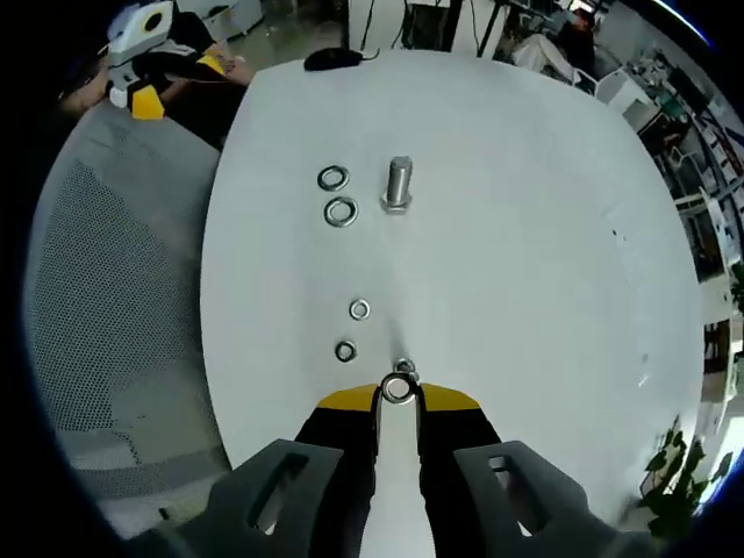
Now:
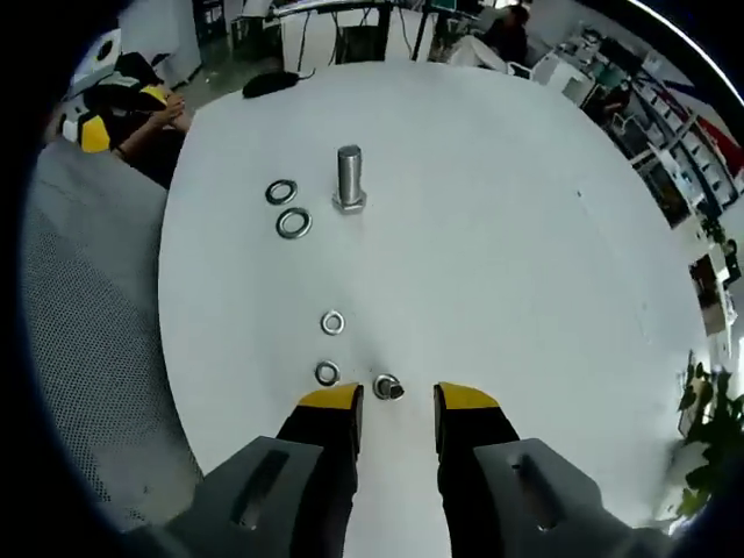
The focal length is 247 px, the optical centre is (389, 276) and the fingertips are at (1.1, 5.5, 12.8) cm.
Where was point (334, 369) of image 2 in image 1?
[352, 348]
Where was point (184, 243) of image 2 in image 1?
[232, 211]
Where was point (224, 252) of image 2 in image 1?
[271, 228]
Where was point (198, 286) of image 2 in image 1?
[241, 255]
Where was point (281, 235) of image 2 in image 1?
[328, 221]
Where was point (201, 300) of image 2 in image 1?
[243, 268]
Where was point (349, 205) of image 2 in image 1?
[394, 206]
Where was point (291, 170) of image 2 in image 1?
[344, 156]
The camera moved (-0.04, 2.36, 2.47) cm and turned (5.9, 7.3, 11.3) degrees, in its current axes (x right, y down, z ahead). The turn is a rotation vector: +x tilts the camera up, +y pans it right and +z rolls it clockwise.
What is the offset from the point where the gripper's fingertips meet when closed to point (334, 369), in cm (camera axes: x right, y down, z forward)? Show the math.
Same point in image 1: (352, 348)
Lens distortion: too large to triangulate
Depth ≈ 17.7 cm
Right of the camera ≈ -4.2 cm
Down from the camera ≈ 7.1 cm
From the fingertips = (right, down, depth) − fingertips = (-4.2, 7.1, 17.7) − (1.1, 5.5, 12.8) = (-5.3, 1.6, 4.9) cm
Is that point where the fingertips would close? no
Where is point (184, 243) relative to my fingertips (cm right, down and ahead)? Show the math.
Same point in image 1: (232, 211)
Lens distortion: too large to triangulate
Depth ≈ 20.2 cm
Right of the camera ≈ -22.9 cm
Down from the camera ≈ -3.7 cm
From the fingertips = (right, down, depth) − fingertips = (-22.9, -3.7, 20.2) − (1.1, 5.5, 12.8) = (-24.0, -9.2, 7.4) cm
Is that point where the fingertips would close? no
